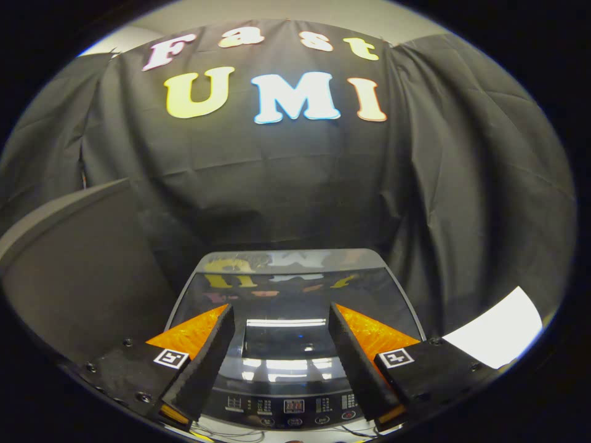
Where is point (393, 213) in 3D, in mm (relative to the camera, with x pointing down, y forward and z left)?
(-54, 968, -513)

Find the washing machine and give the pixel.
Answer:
(290, 344)

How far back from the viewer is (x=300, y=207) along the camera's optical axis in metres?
0.862

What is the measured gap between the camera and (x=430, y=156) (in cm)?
69.9

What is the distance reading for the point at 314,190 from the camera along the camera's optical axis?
0.848m

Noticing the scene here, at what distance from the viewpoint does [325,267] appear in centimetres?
36.2

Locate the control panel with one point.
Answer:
(290, 406)

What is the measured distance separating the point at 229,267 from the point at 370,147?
32.57 inches

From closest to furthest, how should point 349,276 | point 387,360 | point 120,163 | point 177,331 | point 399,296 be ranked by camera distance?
point 387,360, point 177,331, point 399,296, point 349,276, point 120,163

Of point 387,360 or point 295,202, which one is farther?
point 295,202

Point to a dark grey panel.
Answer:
(71, 271)

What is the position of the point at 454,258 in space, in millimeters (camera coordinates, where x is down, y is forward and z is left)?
(167, 646, -680)

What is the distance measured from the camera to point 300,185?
831 mm

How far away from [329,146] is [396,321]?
30.28 inches

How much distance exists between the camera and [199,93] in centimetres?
63.9

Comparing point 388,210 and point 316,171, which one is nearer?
point 316,171

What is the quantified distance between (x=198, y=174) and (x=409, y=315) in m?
0.864

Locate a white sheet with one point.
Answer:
[496, 329]

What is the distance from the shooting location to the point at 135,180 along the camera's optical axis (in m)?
0.681

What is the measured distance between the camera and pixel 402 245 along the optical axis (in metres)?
0.951

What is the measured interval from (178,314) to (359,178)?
0.877 m
